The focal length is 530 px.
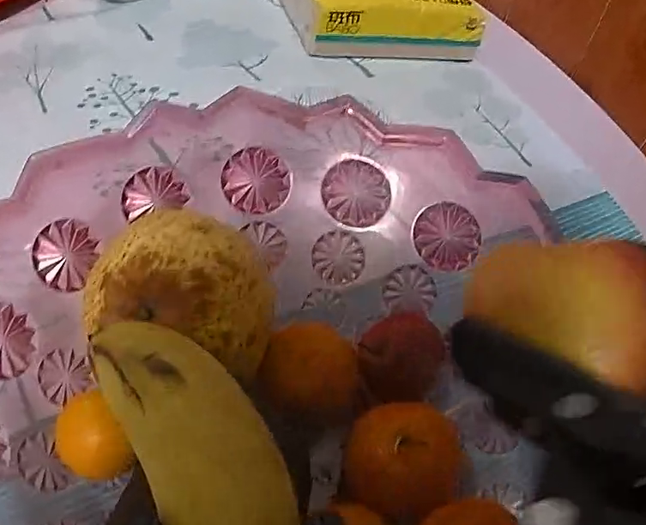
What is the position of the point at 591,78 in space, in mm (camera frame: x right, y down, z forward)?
(958, -699, 1626)

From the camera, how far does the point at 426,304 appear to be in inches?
8.87

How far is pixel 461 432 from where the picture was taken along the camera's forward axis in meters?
0.203

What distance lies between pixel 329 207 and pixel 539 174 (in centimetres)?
18.0

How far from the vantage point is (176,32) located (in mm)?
373

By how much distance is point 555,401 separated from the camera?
9.4 cm

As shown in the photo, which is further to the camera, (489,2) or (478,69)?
(489,2)

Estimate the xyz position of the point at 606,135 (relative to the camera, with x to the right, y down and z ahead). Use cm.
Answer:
(23.8, -11.8, 39.0)

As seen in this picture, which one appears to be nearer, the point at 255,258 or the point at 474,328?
the point at 474,328

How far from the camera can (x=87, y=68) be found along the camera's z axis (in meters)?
0.337

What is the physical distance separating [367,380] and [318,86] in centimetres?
22.6

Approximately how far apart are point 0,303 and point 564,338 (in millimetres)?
182

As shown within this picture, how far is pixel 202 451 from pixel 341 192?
148 millimetres

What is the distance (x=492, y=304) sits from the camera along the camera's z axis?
0.132 m

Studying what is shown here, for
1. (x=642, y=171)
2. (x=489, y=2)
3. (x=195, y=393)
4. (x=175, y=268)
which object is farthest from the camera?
(x=489, y=2)

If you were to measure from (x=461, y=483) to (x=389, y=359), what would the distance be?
0.058 metres

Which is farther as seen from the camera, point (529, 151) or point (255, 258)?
point (529, 151)

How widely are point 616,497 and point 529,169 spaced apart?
0.989 ft

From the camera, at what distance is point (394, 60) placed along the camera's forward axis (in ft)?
1.255

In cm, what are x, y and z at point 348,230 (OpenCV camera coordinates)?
(1.1, -1.4, 23.3)

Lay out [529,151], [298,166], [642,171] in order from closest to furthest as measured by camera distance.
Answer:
[298,166] → [529,151] → [642,171]

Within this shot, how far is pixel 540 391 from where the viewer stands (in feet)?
0.324

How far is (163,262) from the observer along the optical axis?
157mm
